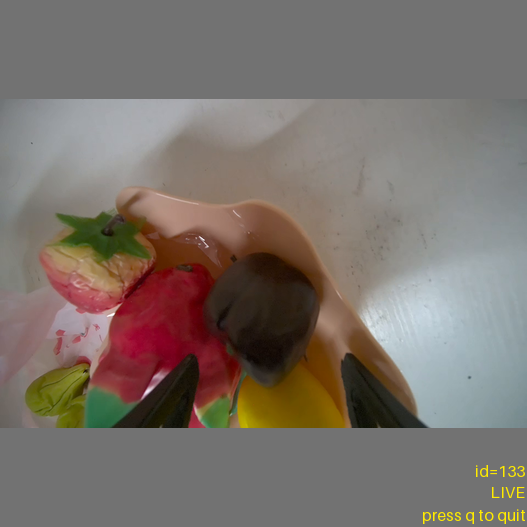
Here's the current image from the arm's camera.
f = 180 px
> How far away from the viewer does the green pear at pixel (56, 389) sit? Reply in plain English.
The range from the camera to the green pear at pixel (56, 389) is 291 millimetres.
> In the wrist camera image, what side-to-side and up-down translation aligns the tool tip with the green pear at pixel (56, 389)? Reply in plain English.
To face the green pear at pixel (56, 389) head-on, the hand should translate 331 millimetres left and 210 millimetres down.
